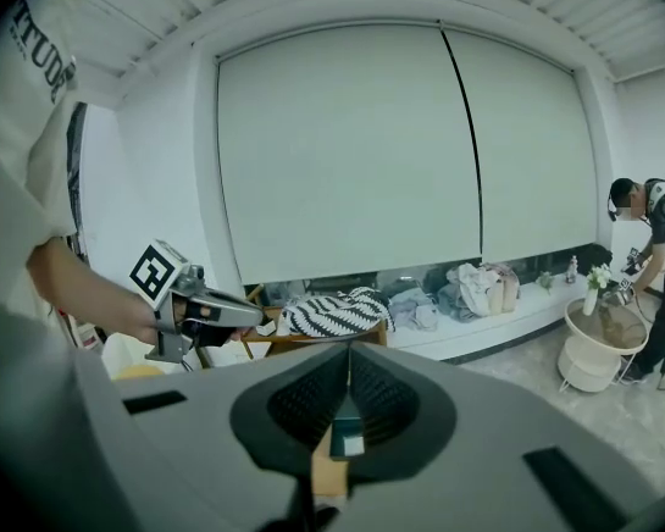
**Question:** depth from camera for the spot at pixel (482, 122)
Measure in metres. Tell me briefly.
**Answer:** About 0.782 m.

**Question:** If I'm looking through this camera, how far away is the spot at pixel (326, 176) in metres? Tell me briefly.
**Answer:** It's about 1.044 m away.

**Question:** How far into the scene is the spot at pixel (445, 233), counting from the camera in metres? Tell me briefly.
**Answer:** I'd say 1.041 m.

**Question:** What depth would a depth sensor at the camera report for the spot at pixel (258, 332) in metres? Tell me briefly.
**Answer:** Roughly 0.856 m from the viewpoint.

**Question:** The spot at pixel (347, 142): more than 1.7 m from the lens or not? (Y/N)
**Answer:** N

